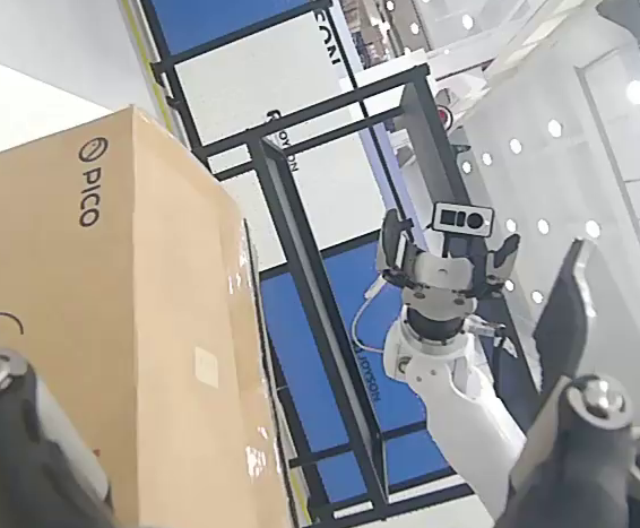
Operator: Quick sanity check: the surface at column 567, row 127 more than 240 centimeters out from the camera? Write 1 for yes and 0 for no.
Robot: 1
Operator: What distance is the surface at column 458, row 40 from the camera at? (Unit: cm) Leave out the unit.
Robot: 563.7
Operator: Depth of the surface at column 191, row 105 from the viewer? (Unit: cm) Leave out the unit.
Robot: 305.6
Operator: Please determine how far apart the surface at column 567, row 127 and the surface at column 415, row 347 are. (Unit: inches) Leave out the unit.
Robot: 232.5
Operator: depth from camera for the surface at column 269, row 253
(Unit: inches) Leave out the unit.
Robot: 126.1
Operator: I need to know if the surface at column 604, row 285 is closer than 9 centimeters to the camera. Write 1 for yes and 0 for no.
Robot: 0
